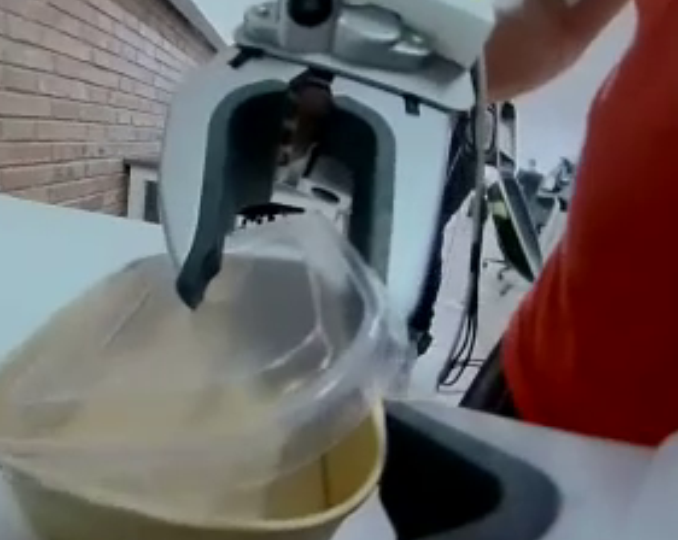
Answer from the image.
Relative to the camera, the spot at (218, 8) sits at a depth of 1.539 metres.
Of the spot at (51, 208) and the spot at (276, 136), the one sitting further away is the spot at (51, 208).
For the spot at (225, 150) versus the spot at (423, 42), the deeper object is the spot at (423, 42).
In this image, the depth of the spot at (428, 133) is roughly 0.160 metres.
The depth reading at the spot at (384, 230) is 0.145 metres.
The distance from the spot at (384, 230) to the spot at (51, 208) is 0.476 metres.
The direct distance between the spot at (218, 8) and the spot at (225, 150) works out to 1.962 metres.
